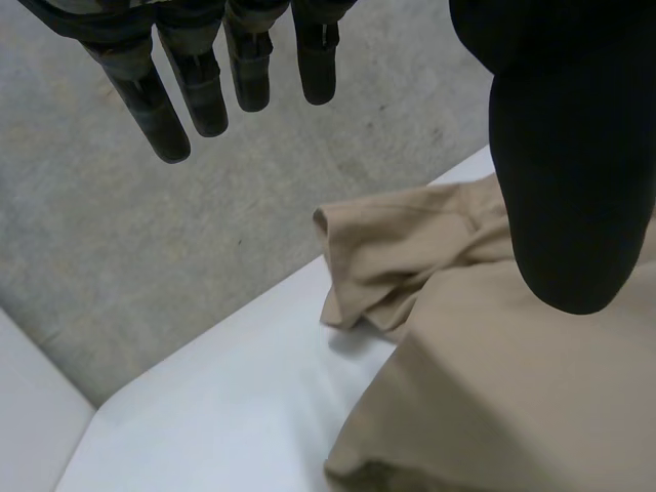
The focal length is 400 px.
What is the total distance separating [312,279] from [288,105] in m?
0.30

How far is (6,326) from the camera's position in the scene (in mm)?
598

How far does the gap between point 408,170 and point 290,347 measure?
436mm

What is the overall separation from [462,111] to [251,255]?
483mm

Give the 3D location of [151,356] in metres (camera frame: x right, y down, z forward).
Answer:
(-0.307, 0.184, 0.691)

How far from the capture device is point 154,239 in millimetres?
661

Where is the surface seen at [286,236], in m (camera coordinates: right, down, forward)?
(-0.076, -0.023, 0.718)

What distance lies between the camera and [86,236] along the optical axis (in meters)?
0.64

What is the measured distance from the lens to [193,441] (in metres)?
0.40

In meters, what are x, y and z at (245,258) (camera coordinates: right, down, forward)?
(-0.146, 0.017, 0.706)

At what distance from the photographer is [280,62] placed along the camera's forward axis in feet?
2.19

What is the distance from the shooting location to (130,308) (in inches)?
26.36

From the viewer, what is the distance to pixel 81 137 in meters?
0.61

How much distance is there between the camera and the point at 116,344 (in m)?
0.67

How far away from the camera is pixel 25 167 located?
597 millimetres

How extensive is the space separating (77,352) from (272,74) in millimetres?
562

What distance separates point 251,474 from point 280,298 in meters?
0.35

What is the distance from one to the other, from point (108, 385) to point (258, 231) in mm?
367
